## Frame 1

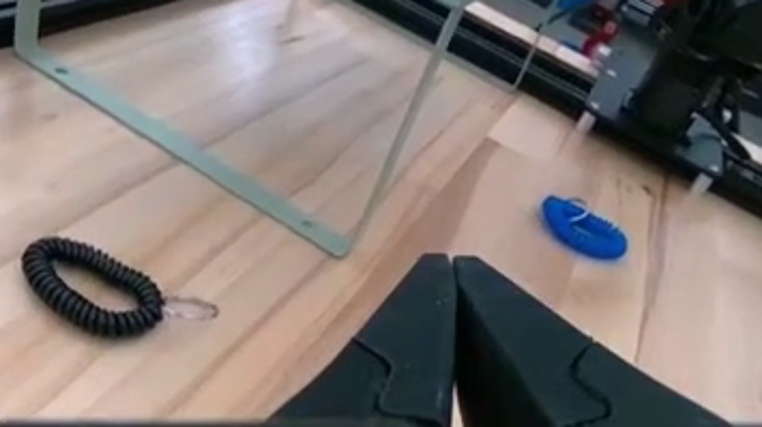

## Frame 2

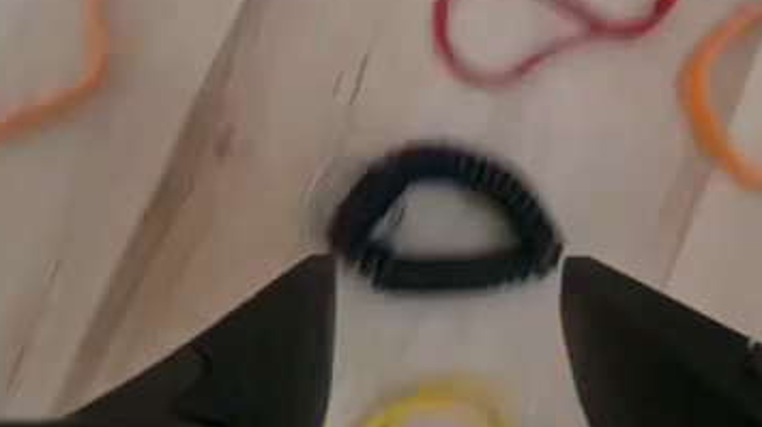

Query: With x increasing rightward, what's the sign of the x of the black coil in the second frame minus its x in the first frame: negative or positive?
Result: Positive.
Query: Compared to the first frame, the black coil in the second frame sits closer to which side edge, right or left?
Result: Right.
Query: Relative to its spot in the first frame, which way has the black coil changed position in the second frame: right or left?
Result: Right.
